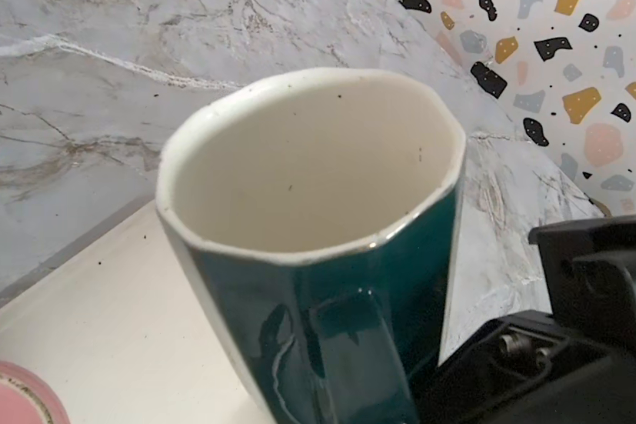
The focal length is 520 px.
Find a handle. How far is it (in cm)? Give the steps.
Location: (367, 386)
Edge pixels: (333, 419), (412, 400)
Apparent size = √((412 − 333)² + (419 − 400)²) = 81 px
Real size ≈ 1.6 cm
Distance = focal length × real size / apparent size = 520 × 1.6 / 81 = 10.3 cm
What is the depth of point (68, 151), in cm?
40.3
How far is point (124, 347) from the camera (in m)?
0.357
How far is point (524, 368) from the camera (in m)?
0.149
